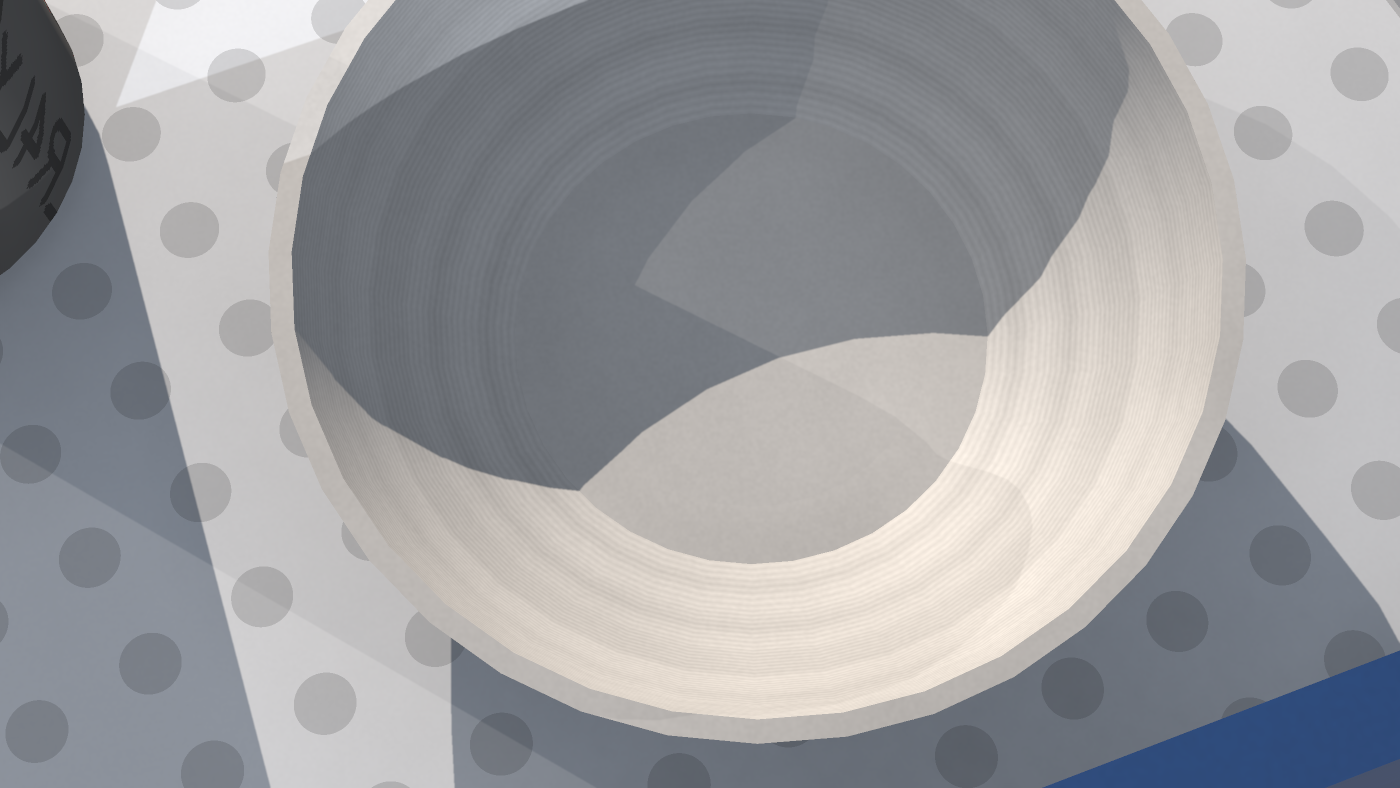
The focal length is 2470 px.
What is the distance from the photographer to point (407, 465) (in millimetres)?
329

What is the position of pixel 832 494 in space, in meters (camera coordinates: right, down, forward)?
(0.019, 0.014, 0.345)

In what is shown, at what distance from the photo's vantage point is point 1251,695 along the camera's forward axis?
342 millimetres

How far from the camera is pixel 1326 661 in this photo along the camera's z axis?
1.126 ft

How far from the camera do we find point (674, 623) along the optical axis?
1.086 feet

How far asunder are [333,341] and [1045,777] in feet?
0.37

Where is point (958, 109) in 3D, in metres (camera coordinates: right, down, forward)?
(0.037, -0.041, 0.354)

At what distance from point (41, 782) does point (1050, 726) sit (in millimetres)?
139

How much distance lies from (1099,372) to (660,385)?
0.06 metres

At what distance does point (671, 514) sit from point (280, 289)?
64 mm

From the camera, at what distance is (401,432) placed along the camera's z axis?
1.087 ft

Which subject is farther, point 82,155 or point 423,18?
point 82,155

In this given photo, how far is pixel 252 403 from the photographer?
0.35m

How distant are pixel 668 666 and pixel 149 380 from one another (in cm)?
9.0

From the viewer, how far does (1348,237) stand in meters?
0.36

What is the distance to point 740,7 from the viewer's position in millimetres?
356

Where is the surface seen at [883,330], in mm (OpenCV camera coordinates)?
(26, -9, 352)

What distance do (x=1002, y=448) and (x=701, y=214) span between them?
55 millimetres

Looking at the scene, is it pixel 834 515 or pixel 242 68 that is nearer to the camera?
pixel 834 515

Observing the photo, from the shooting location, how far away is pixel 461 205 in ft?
1.14
